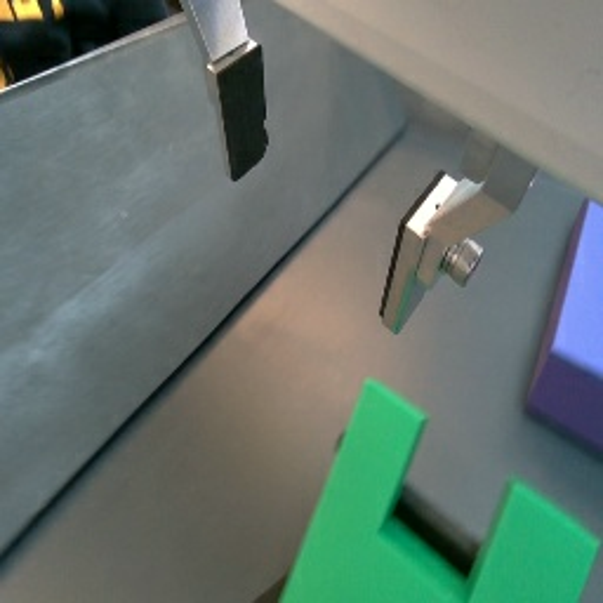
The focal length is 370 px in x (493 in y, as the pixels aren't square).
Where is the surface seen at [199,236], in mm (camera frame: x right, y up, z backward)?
(-88, 44, -336)

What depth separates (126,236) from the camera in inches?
11.88

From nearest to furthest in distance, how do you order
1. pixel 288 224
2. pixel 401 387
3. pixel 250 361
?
pixel 401 387, pixel 250 361, pixel 288 224

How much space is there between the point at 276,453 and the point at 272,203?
0.200 m

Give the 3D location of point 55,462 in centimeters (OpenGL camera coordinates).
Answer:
(-16.4, -8.3, -24.9)

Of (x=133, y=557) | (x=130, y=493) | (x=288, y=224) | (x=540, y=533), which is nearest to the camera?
(x=540, y=533)

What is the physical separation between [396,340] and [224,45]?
0.235 meters

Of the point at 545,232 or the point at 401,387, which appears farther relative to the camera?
the point at 545,232

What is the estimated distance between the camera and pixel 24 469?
0.786 ft

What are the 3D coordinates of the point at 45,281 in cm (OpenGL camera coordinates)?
(-18.2, 1.1, -26.6)

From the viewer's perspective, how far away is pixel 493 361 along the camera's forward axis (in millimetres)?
302

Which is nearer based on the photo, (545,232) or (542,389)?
(542,389)

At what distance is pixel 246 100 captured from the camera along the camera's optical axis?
154 mm

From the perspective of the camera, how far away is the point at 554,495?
23.9 cm

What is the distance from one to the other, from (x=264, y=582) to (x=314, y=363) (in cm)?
13.0

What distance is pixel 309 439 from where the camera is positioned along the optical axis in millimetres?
270

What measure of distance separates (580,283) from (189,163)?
33.2 centimetres

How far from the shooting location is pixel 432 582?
0.156 metres

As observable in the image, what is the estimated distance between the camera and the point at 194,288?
1.064 feet

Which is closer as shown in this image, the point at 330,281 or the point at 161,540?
the point at 161,540

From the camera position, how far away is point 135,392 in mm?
284

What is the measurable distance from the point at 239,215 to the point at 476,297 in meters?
0.235

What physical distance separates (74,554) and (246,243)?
22.8cm
